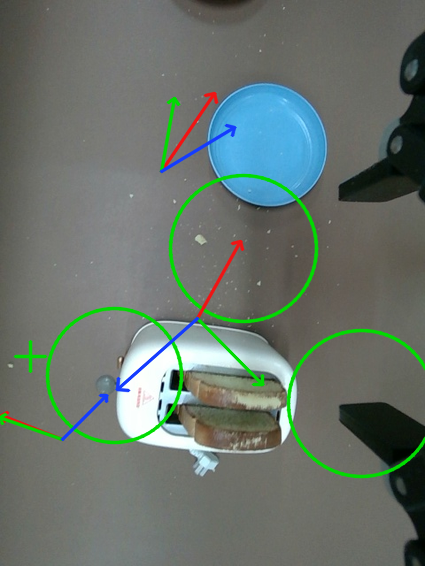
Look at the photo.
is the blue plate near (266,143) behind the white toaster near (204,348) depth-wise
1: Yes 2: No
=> 1
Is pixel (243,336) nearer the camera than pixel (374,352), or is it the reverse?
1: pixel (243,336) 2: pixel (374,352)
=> 1
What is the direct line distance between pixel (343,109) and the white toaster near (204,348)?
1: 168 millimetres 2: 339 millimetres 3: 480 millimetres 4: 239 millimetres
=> 3
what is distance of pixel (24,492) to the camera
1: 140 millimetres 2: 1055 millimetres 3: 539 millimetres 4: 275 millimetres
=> 3
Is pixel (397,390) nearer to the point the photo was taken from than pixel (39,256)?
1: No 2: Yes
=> 1
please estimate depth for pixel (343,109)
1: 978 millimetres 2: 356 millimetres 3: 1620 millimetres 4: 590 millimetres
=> 4
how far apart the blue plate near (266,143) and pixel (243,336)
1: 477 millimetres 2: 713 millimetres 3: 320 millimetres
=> 3
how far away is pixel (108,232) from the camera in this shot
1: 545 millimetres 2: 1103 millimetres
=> 1
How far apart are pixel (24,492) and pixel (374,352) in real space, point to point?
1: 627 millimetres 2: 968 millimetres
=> 1
